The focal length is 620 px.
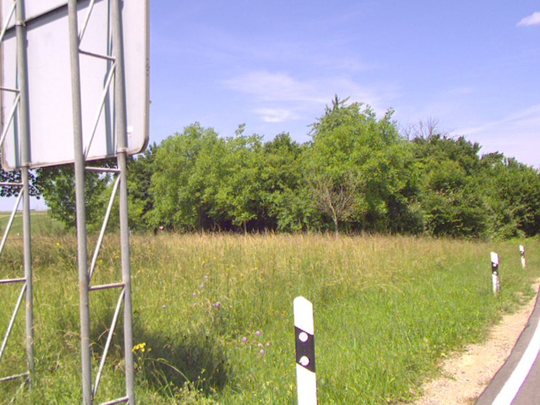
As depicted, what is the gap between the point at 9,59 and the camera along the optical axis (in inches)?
215

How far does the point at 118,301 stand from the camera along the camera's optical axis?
318 inches

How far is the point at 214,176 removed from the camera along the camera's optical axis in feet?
145

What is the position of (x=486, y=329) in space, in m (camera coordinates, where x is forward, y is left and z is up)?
(10.11, -3.26, -1.88)

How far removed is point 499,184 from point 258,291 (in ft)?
153

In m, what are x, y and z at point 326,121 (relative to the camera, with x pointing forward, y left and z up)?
(47.00, -4.02, 5.78)

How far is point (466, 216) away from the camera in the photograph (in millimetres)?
45656

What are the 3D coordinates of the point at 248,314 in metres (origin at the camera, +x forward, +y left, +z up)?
(9.09, 0.33, -1.59)

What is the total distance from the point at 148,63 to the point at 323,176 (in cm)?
3577

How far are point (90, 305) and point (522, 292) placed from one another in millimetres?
12378

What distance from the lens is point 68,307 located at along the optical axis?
6.94 metres

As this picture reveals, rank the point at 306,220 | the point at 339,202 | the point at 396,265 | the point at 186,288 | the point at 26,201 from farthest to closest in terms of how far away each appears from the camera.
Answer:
the point at 306,220 > the point at 339,202 > the point at 396,265 > the point at 186,288 > the point at 26,201

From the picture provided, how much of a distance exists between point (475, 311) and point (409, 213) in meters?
33.8

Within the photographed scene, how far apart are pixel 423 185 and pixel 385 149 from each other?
10.9m

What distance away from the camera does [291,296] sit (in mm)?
10945

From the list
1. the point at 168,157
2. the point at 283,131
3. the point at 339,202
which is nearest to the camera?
the point at 339,202

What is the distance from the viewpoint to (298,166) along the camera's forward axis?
45.8m

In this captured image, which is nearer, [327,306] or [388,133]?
[327,306]

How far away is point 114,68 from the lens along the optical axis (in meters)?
4.48

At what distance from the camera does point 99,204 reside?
45968 mm

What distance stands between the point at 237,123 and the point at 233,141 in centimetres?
218

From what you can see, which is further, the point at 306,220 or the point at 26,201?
the point at 306,220
